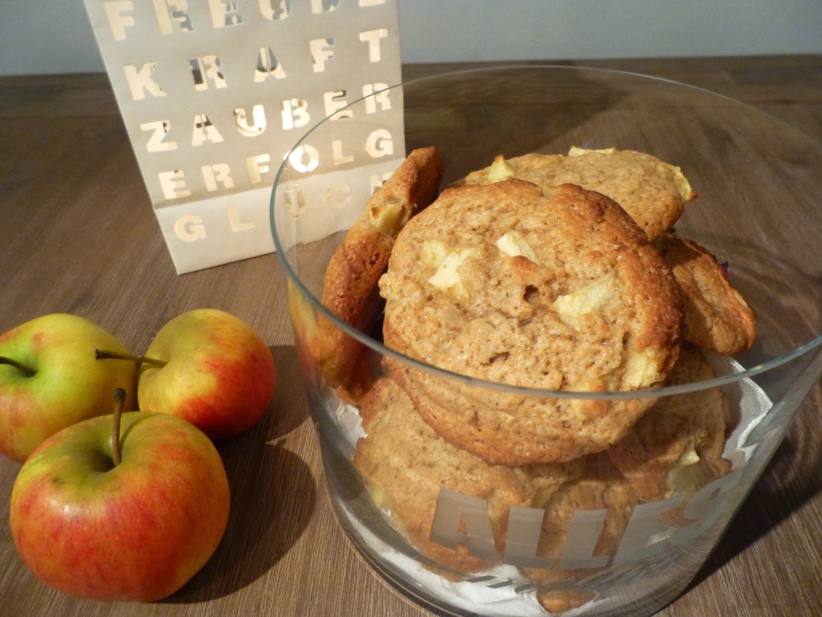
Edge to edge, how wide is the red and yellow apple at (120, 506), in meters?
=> Approx. 0.07 meters.
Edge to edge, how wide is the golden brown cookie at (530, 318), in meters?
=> Approx. 0.08 meters.
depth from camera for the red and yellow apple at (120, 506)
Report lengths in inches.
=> Approx. 10 inches.
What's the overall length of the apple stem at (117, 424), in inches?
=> Approx. 1 inch.
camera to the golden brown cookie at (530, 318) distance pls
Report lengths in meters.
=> Approx. 0.25 meters.
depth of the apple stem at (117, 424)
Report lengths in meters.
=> Approx. 0.28 meters.
